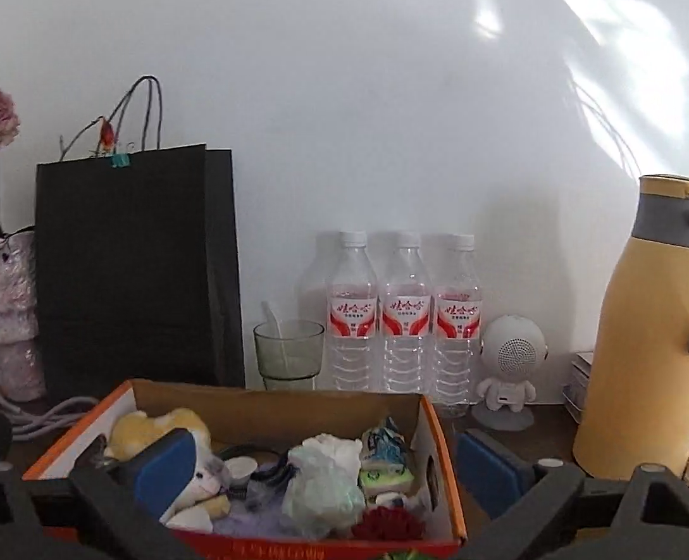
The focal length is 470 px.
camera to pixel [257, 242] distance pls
around 58.3 centimetres
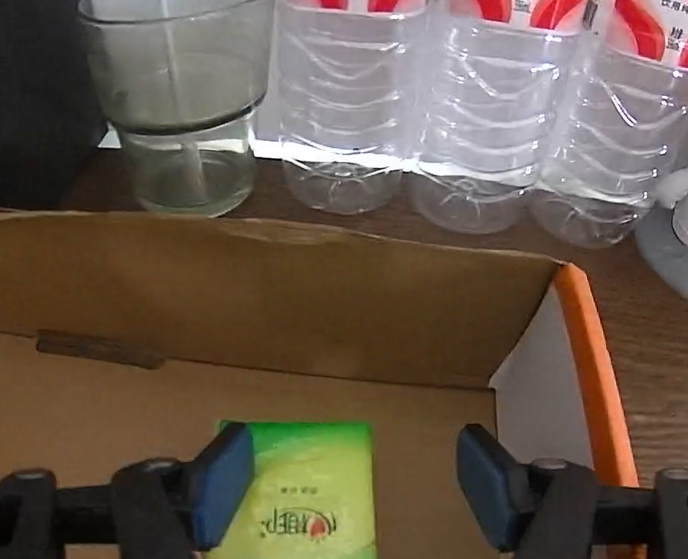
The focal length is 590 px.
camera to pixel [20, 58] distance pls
around 21.8 centimetres
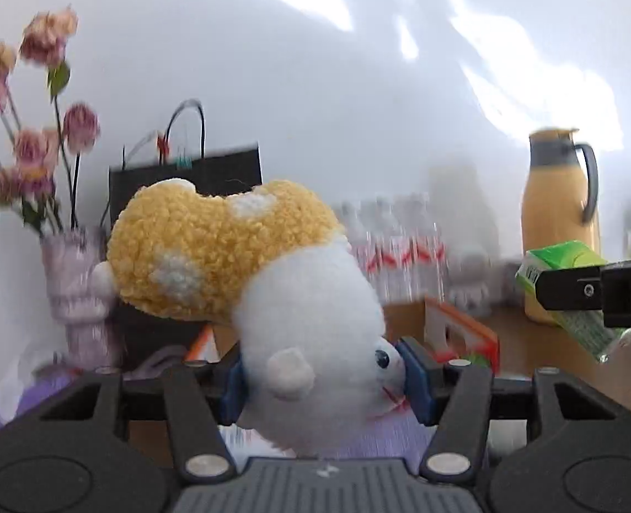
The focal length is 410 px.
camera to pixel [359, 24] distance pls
around 68.4 centimetres
